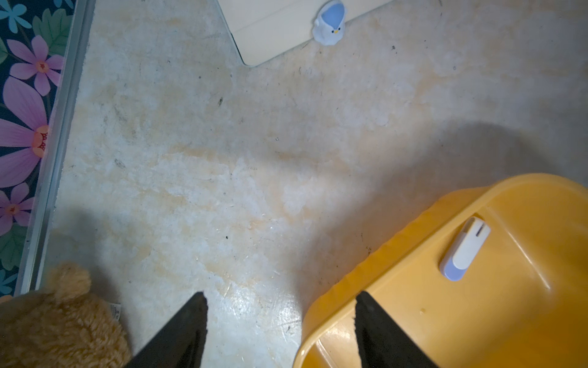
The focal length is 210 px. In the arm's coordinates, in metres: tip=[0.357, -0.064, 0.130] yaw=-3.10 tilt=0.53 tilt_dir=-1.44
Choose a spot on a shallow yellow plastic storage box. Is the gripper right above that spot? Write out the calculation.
Shallow yellow plastic storage box: pixel (509, 317)
Going straight down, the gripper lands at: (292, 245)
Gap right in the picture ≈ 0.203 m
Gap up in the picture ≈ -0.058 m
Picture right, in the arm's axes = (cos(yaw), sin(yaw)) = (cos(-3.10), sin(-3.10)) = (-0.999, -0.042)
Picture up, in the arm's axes = (-sin(yaw), cos(yaw)) = (0.042, -0.999)
Move = gap right · picture right + gap up · picture up = 0.203 · (-0.999, -0.042) + (-0.058) · (0.042, -0.999) = (-0.205, 0.049) m
Goal = tip + move = (0.357, -0.064) + (-0.205, 0.049) = (0.152, -0.015) m
Length of the move = √((-0.205)² + 0.049²) = 0.211 m
Lined up (within 0.02 m)? 0.211 ≥ 0.02, so no
